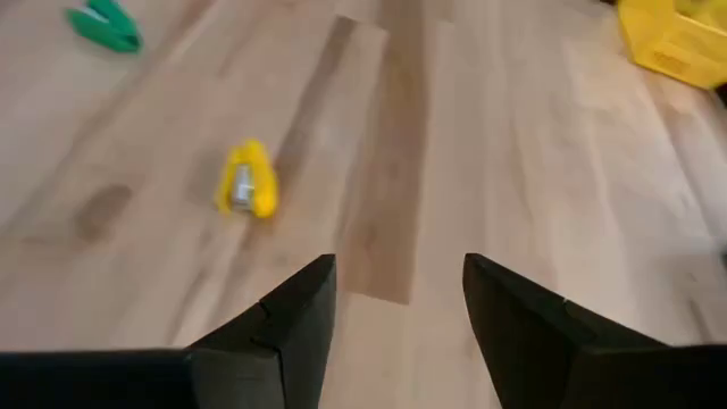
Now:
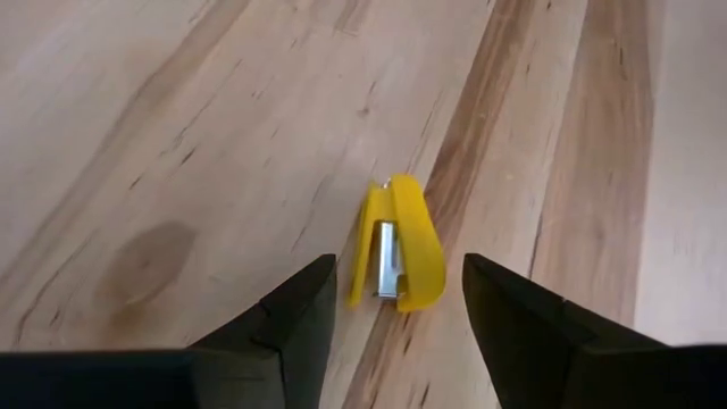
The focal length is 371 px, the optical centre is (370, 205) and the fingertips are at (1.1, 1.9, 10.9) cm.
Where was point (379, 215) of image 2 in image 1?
[238, 160]
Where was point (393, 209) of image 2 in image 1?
[247, 156]
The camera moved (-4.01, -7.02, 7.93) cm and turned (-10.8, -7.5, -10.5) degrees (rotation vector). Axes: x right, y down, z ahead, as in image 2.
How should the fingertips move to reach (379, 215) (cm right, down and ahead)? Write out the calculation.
In image 1: (238, 160)
Lens distortion: small
With the camera's turn undone = (238, 160) rotated by (10.8, 7.5, 10.5) degrees = (302, 70)
Disparity in y = 70 - 215 = -145 px
Pixels from centre = 70 - 205 = -135 px
Depth = (focal length × move down - pixels from centre × move ahead) / disparity = (371 × (-7.02) - (-135) × 7.93) / (-145) = (-2604.42 - (-1070.55)) / (-145) = -1533.87 / (-145) = 10.6 cm
Right of the camera = (x - centre x) × depth / focal length = (379 - 370) × 10.6 / 371 = 0.3 cm
Down from the camera = (y - centre y) × depth / focal length = (215 - 205) × 10.6 / 371 = 0.3 cm
Offset = (right, down, depth) - fingertips = (0.3, 0.3, 10.6) - (1.1, 1.9, 10.9) = (-0.8, -1.6, -0.3) cm
If I closed now, would that point be between the fingertips? maybe
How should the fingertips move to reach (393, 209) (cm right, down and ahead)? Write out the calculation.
In image 1: (247, 156)
Lens distortion: small
With the camera's turn undone = (247, 156) rotated by (10.8, 7.5, 10.5) degrees = (312, 67)
Disparity in y = 67 - 209 = -142 px
Pixels from centre = 67 - 205 = -138 px
Depth = (focal length × move down - pixels from centre × move ahead) / disparity = (371 × (-7.02) - (-138) × 7.93) / (-142) = (-2604.42 - (-1094.34)) / (-142) = -1510.08 / (-142) = 10.6 cm
Right of the camera = (x - centre x) × depth / focal length = (393 - 370) × 10.6 / 371 = 0.7 cm
Down from the camera = (y - centre y) × depth / focal length = (209 - 205) × 10.6 / 371 = 0.1 cm
Offset = (right, down, depth) - fingertips = (0.7, 0.1, 10.6) - (1.1, 1.9, 10.9) = (-0.4, -1.8, -0.3) cm
If I closed now, would that point be between the fingertips? maybe
